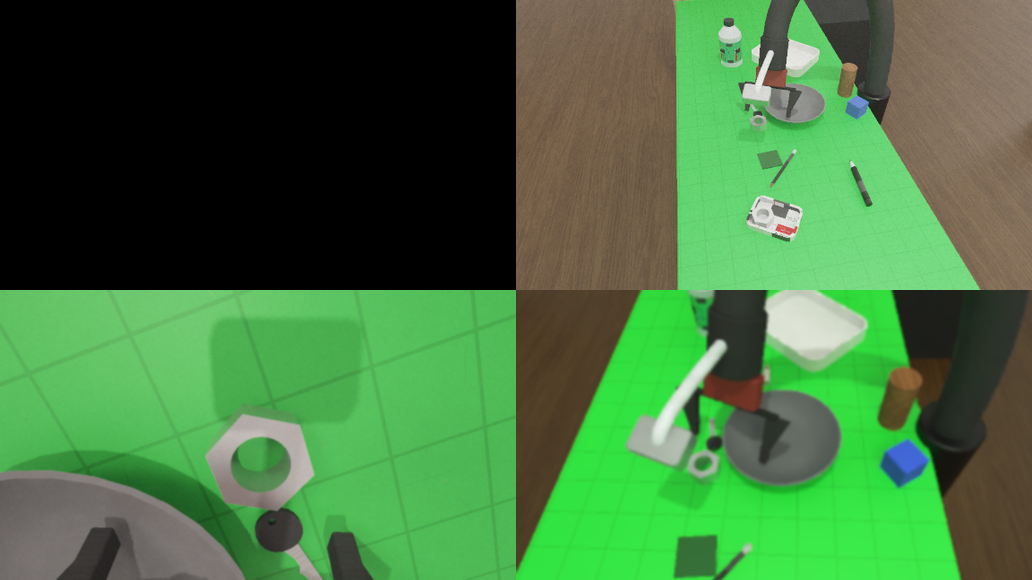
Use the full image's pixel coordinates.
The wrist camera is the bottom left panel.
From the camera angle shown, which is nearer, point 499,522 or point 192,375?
point 192,375

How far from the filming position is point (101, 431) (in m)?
0.127

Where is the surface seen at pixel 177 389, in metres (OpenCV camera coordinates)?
(-0.035, -0.020, 0.123)

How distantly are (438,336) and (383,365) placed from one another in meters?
0.025

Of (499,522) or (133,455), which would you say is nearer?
(133,455)

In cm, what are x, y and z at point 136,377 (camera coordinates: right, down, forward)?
(-5.2, -2.4, 12.0)

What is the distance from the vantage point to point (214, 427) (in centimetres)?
12.9

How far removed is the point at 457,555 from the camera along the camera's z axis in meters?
0.158

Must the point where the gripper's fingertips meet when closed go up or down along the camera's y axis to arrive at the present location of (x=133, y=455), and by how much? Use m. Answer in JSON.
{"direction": "up", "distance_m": 0.038}

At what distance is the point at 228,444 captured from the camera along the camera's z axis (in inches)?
4.32

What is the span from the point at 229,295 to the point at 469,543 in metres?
0.176

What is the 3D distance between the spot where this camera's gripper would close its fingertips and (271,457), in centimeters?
4.3

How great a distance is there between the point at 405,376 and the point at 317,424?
4.3 cm

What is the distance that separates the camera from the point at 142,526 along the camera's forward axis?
0.450 ft

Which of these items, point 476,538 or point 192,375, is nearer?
point 192,375

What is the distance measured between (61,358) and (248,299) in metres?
0.080

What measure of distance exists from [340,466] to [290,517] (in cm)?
3.5

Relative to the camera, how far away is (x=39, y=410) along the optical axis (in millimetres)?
123

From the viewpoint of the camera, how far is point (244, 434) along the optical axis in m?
0.109

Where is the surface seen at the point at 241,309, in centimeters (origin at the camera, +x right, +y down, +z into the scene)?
(-0.7, -5.0, 11.4)

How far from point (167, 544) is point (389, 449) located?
0.118 meters

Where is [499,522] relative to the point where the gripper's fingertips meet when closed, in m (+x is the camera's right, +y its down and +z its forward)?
(0.145, -0.001, 0.021)

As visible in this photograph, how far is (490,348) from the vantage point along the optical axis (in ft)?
0.405

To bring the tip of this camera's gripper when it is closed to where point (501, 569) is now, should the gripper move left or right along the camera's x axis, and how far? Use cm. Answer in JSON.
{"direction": "right", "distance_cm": 15.5}

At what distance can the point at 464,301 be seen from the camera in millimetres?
117
